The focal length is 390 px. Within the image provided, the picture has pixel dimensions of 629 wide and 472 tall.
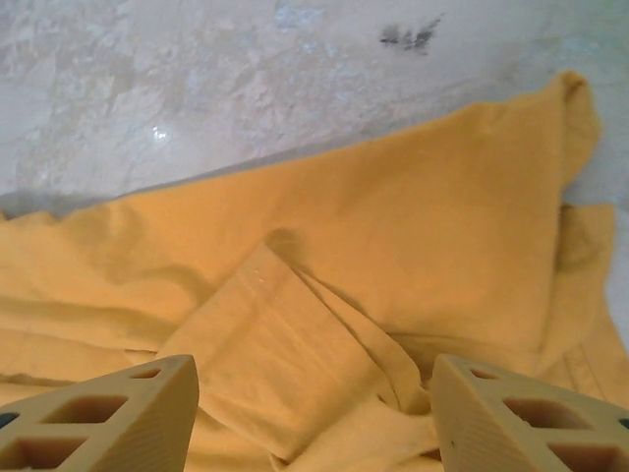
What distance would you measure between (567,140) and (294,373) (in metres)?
0.168

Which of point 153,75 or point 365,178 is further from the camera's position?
point 153,75

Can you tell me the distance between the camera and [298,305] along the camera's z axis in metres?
0.203

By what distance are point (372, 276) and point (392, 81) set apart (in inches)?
4.31

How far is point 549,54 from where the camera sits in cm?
19.3

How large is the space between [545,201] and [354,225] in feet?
0.295

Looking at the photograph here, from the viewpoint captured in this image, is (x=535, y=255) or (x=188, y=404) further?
(x=535, y=255)

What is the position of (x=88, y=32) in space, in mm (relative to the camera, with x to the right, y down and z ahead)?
(-169, -152, 290)

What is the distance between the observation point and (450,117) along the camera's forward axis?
0.189 meters

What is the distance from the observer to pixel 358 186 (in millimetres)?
207

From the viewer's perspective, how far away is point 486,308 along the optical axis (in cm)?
17.9

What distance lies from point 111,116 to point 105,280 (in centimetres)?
11.7

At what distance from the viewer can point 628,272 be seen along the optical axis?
0.569ft

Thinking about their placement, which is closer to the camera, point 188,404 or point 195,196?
point 188,404

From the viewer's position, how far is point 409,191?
201 mm

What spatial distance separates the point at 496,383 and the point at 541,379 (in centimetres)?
13.1

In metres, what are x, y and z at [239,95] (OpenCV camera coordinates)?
(-0.046, -0.087, 0.245)

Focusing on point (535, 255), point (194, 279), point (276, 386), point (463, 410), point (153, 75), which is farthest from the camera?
point (153, 75)

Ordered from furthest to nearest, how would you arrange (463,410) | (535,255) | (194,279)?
1. (194,279)
2. (535,255)
3. (463,410)

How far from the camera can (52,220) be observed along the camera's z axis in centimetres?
26.0

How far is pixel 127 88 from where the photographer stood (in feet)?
0.896

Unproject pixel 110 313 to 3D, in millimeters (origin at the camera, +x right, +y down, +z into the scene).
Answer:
(-131, 51, 249)

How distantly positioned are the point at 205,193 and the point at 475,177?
0.498 feet
